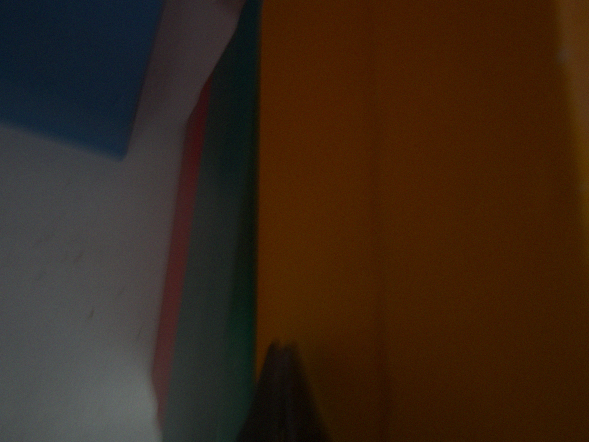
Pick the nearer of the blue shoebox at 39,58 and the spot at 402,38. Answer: the spot at 402,38
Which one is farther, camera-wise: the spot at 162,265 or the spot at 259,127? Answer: The spot at 162,265, I'd say.
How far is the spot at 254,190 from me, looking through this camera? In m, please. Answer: Somewhere near 0.134m.
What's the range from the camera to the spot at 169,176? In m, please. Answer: 0.329m, roughly.
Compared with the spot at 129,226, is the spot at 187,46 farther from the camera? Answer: Yes
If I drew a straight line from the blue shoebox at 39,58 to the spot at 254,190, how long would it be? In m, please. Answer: It comes to 0.201m.
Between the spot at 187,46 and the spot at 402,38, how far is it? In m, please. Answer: Close to 0.395m.
